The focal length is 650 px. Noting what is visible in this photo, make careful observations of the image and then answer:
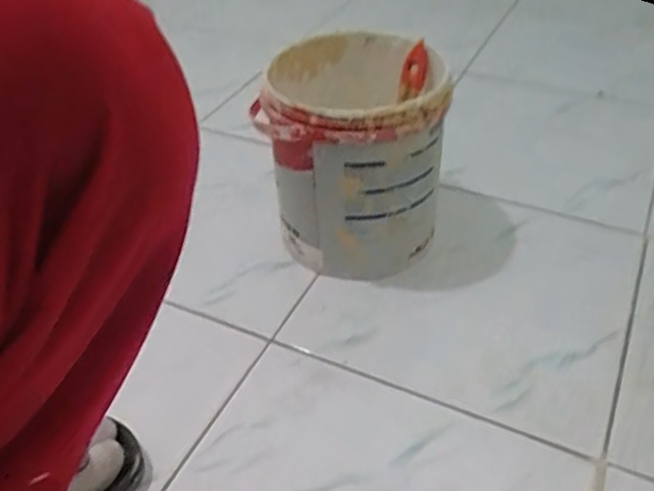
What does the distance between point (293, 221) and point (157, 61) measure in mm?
445

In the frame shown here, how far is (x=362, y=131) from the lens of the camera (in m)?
0.539

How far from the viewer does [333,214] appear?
613 millimetres

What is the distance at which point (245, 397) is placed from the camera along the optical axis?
576mm

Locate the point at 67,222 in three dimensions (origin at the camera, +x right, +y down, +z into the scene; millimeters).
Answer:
(-77, -7, 194)

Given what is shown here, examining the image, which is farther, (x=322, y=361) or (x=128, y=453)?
(x=322, y=361)

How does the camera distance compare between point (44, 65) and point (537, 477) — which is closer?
point (44, 65)

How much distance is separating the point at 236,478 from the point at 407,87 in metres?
0.405

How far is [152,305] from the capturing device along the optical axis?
0.284 metres

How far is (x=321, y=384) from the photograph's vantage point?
57.8 centimetres

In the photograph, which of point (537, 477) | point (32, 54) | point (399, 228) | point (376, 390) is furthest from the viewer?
point (399, 228)

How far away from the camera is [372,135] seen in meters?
0.544

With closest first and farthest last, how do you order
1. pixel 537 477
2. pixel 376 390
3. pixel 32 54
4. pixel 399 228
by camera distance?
pixel 32 54, pixel 537 477, pixel 376 390, pixel 399 228

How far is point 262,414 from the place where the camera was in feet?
1.847

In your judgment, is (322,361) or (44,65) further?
(322,361)

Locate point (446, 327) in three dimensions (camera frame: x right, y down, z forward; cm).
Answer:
(11.4, 7.8, 61.7)

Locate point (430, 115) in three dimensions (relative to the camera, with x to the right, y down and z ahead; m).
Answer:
(0.090, -0.113, 0.562)

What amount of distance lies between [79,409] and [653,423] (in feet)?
1.463

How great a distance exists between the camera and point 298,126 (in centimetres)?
55.7

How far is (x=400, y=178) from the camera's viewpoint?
0.590 metres

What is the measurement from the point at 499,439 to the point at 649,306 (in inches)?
9.91

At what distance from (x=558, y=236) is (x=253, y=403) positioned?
14.78 inches

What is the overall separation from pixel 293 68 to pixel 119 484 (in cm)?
42.0
